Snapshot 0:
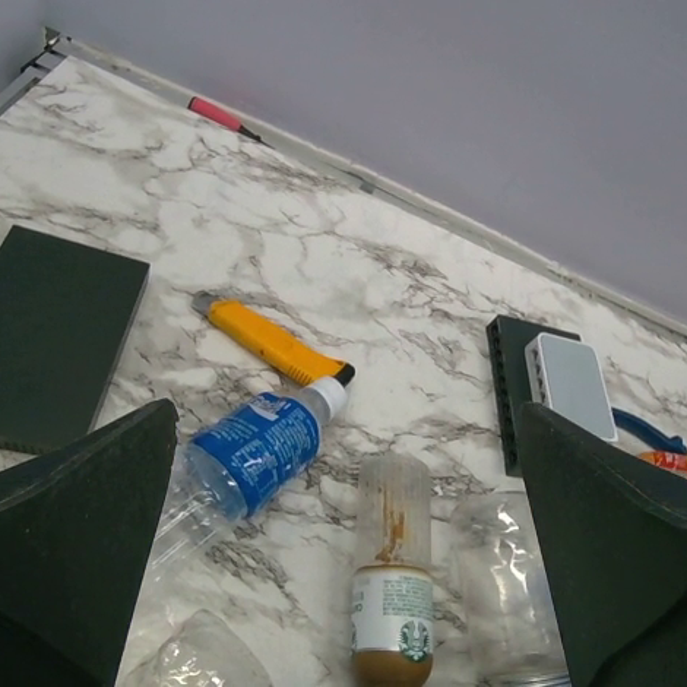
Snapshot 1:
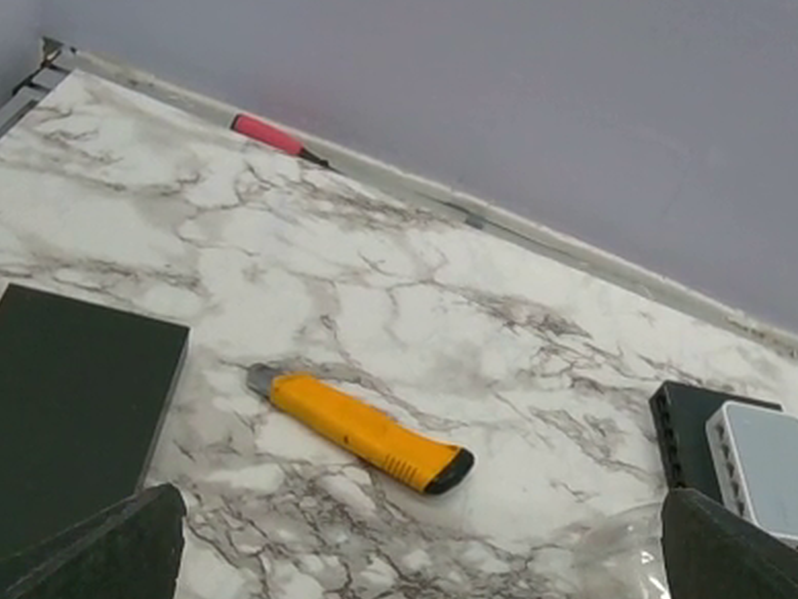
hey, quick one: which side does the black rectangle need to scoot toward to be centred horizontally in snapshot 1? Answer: Right.
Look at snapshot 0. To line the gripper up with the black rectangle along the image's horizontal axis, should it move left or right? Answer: Left.
